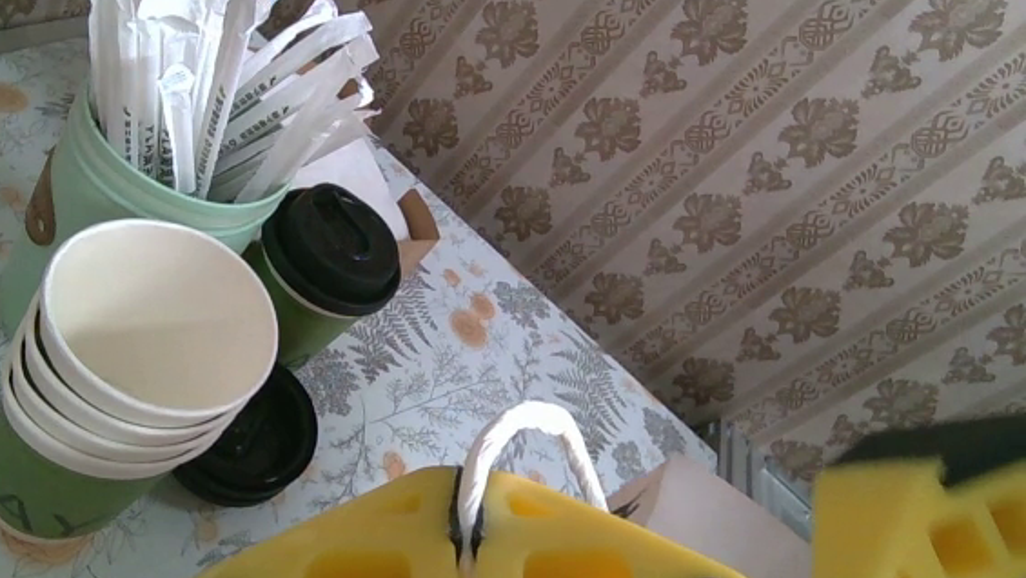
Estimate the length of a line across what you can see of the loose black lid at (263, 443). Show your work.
Real size ≈ 8.3 cm
Edge pixels: (209, 502), (309, 396)
Apparent size = √((309 - 209)² + (502 - 396)²) = 146 px
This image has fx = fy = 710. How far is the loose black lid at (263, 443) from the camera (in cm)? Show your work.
Depth = focal length × real size / apparent size = 710 × 8.3 / 146 = 40.4 cm
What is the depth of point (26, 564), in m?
0.321
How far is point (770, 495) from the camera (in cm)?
76.7
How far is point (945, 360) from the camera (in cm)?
70.2
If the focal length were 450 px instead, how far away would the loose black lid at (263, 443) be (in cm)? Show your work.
Depth = focal length × real size / apparent size = 450 × 8.3 / 146 = 25.6 cm
